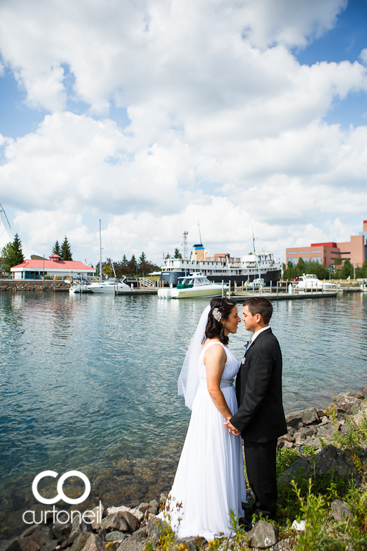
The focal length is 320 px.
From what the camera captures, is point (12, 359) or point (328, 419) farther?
point (12, 359)

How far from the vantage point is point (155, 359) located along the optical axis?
12.7 meters

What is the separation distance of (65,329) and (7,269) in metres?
69.4

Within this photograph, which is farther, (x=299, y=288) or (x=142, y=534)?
(x=299, y=288)

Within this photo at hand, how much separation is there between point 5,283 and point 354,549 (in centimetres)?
7482

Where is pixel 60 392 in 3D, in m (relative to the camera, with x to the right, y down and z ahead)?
(-3.39, 3.25, 8.88)

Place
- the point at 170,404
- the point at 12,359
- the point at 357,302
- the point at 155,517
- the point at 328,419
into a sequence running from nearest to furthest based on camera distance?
the point at 155,517, the point at 328,419, the point at 170,404, the point at 12,359, the point at 357,302

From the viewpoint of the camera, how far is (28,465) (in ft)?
17.9

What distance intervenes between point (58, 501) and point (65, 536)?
2.91ft

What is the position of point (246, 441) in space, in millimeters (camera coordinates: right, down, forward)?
(592, 1548, 3002)

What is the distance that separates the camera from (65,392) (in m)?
8.89

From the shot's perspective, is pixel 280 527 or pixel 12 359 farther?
pixel 12 359

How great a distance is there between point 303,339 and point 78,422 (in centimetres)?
1336

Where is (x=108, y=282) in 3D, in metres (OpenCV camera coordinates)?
(-14.84, 1.29, 63.50)

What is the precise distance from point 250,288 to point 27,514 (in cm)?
6663

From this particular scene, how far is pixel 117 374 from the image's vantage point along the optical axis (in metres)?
10.7

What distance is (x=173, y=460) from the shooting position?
5.55 m

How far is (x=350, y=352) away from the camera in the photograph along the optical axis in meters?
14.3

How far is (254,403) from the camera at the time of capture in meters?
2.83

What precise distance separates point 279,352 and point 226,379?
22.1 inches

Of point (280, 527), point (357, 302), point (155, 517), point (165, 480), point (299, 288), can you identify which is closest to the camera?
point (280, 527)

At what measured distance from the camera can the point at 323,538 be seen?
2373 mm

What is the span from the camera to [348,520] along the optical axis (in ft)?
8.98
